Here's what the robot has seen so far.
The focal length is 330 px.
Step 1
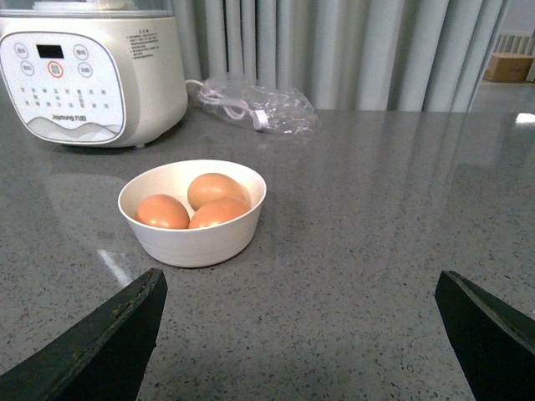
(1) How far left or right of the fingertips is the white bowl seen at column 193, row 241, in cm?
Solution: left 6.0
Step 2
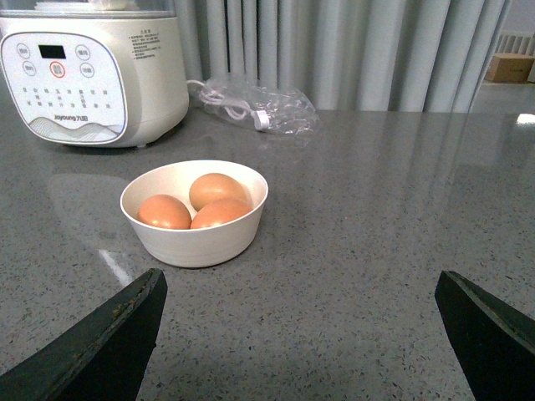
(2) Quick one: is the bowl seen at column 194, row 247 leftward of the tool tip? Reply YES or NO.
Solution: YES
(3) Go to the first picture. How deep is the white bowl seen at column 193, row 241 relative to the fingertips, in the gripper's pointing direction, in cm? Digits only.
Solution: 11.2
